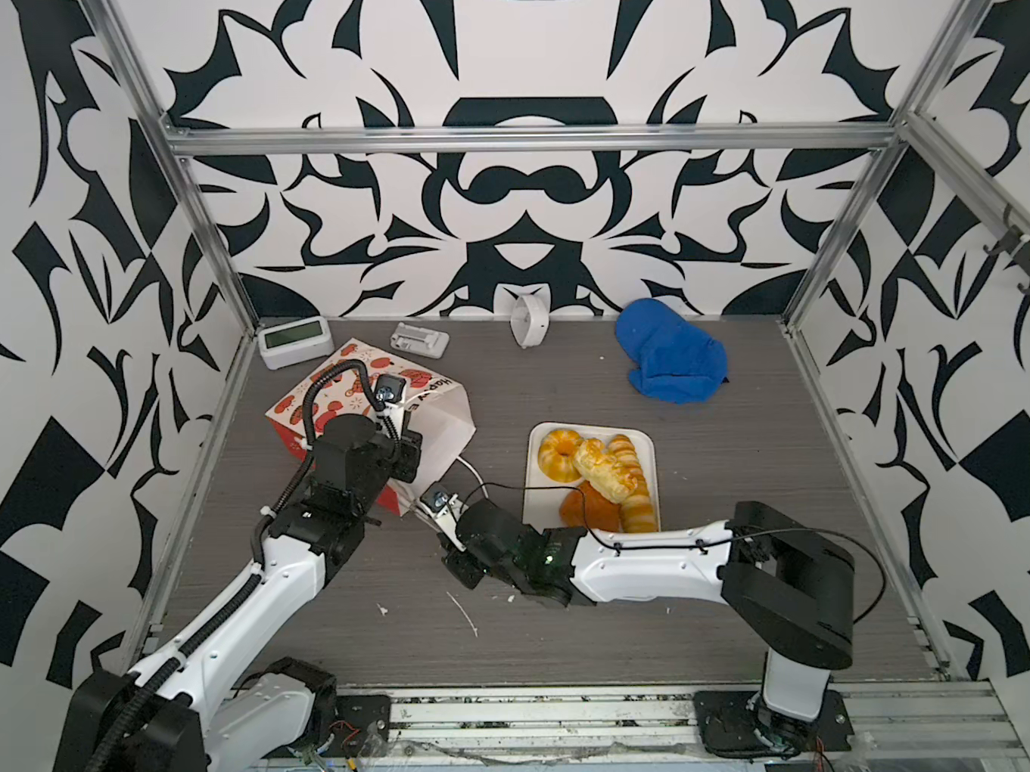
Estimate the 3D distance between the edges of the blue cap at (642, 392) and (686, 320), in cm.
19.2
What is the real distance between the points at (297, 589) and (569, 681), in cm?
43.9
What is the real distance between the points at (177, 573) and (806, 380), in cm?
120.7
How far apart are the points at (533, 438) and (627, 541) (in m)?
0.46
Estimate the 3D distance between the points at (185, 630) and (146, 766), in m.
0.10
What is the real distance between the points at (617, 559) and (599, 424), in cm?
51.8
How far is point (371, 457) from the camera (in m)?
0.64
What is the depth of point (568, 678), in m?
0.80
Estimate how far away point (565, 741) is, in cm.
74.1
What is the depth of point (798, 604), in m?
0.47
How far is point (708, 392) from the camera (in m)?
1.09
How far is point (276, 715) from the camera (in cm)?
58.3
